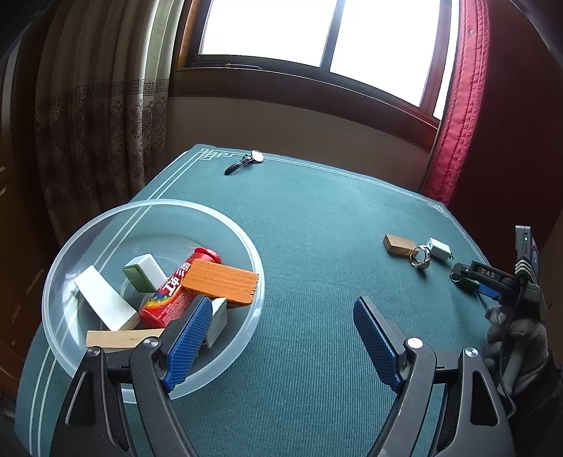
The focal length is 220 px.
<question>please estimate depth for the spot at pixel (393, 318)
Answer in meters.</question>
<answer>Approximately 0.206m</answer>
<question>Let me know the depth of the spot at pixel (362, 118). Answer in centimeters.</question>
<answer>Approximately 68.3cm</answer>
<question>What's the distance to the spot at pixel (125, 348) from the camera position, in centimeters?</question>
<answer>Approximately 10.6cm</answer>
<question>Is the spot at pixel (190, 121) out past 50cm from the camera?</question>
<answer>Yes</answer>
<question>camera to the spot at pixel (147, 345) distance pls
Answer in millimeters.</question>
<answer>Approximately 65mm</answer>
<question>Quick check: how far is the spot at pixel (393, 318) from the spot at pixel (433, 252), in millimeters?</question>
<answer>Approximately 184mm</answer>
